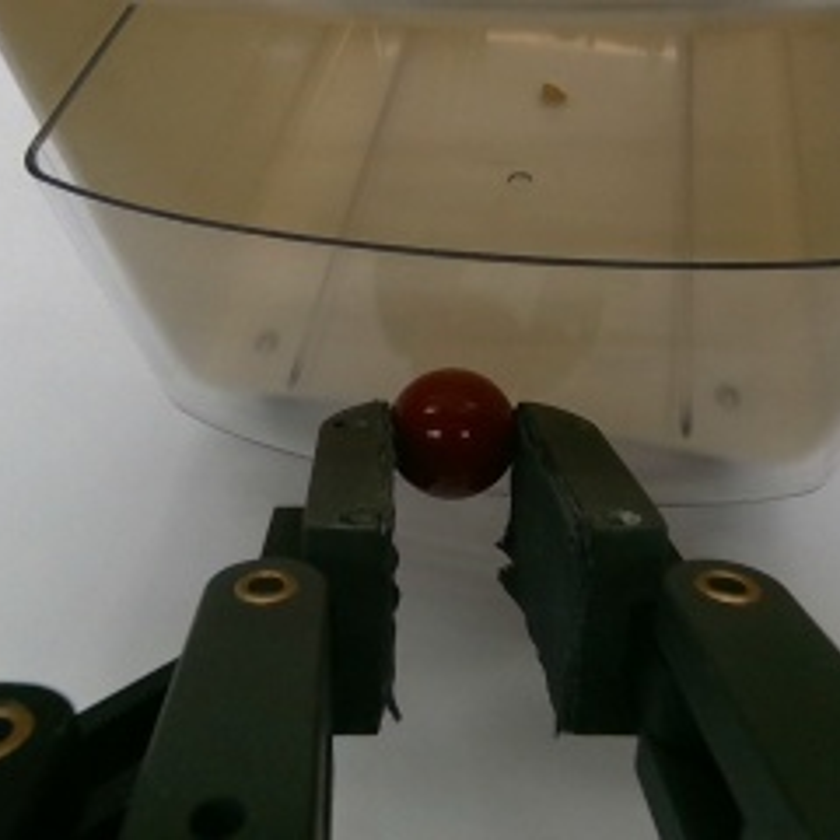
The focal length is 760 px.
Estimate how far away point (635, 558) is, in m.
0.073
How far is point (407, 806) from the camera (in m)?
0.129
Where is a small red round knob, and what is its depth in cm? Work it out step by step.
Position in the image: (449, 428)
Edges: (455, 369), (455, 498)
Span in pixels = 498 - 369 = 129 px
Real span ~ 1.7 cm
Depth = focal length * real span / span in pixels = 760 * 1.7 / 129 = 10.0 cm
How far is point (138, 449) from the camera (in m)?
0.173
